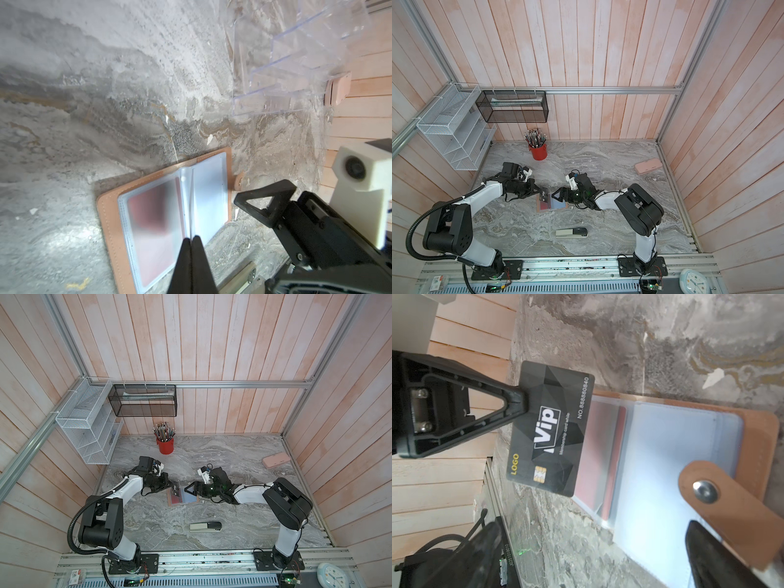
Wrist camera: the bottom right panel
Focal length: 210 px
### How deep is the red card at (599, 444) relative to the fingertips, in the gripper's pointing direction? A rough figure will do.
3 inches.

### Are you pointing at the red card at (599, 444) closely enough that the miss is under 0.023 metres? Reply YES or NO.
YES.

